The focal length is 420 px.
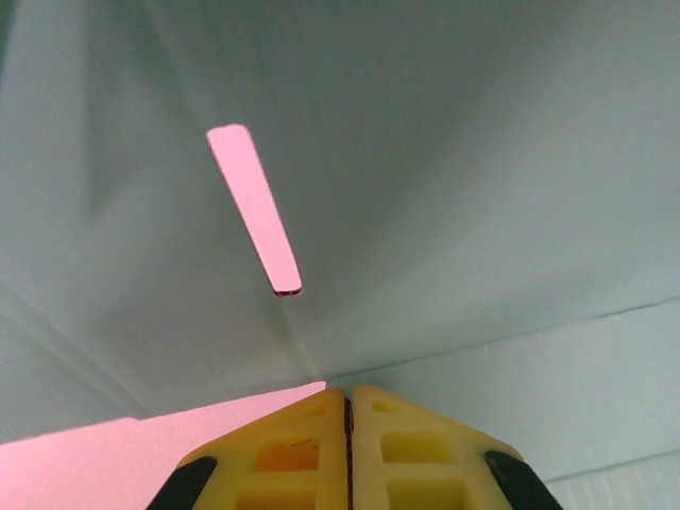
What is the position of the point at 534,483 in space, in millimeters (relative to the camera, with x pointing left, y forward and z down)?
(-27, 55, 31)

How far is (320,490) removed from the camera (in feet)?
0.183

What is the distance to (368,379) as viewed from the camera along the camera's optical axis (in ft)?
0.326

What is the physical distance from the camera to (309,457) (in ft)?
0.229

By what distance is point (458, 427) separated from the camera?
0.070 metres

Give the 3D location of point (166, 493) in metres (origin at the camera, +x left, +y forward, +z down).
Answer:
(0.023, 0.056, 0.032)

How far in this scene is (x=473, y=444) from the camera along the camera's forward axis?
2.55 inches

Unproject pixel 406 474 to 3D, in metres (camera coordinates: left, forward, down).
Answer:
(-0.010, 0.058, 0.031)

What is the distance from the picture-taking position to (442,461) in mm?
67

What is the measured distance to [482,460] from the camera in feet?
0.199

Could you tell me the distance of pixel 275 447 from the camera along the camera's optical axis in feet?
0.230

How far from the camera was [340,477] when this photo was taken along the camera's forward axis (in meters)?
0.058
